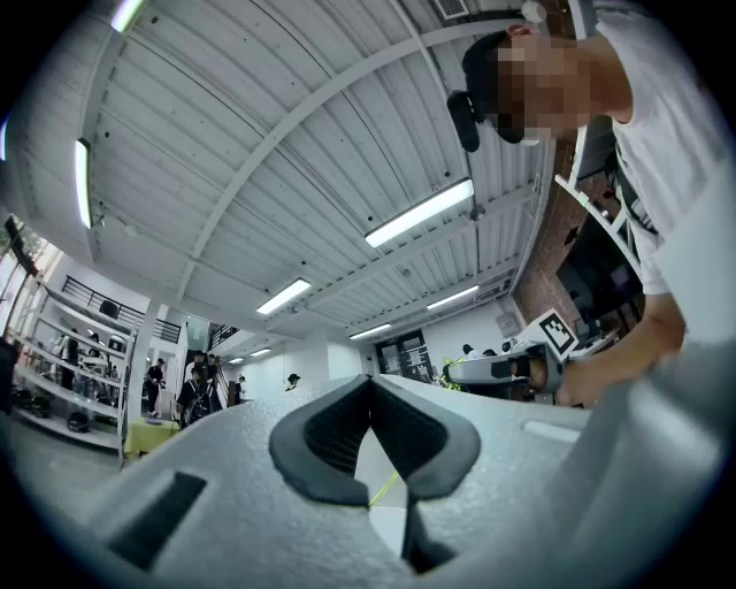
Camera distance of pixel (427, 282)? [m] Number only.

3.69

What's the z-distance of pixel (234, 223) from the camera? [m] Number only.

1.70

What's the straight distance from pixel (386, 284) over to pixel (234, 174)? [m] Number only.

2.98

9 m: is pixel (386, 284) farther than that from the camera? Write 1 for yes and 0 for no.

0

